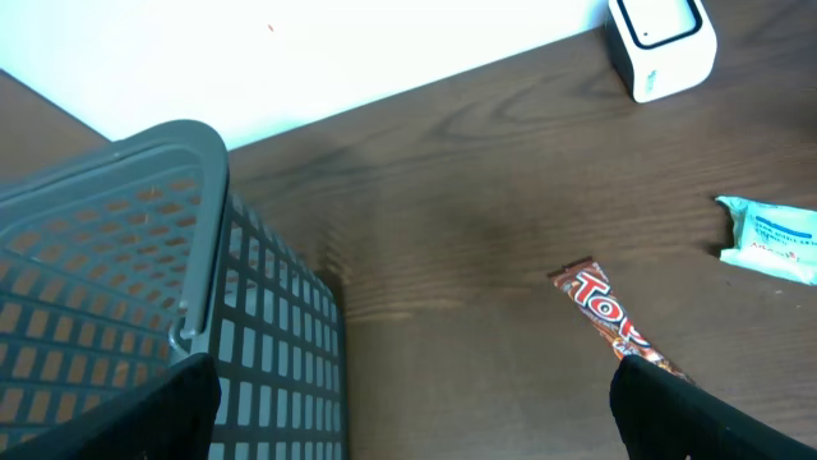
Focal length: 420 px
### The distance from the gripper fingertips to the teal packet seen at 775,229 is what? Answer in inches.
17.5 inches

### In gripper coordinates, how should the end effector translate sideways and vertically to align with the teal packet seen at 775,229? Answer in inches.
right: 13.3 inches; down: 3.7 inches

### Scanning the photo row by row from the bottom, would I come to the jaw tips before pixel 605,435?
no

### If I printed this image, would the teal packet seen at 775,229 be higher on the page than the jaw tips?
yes

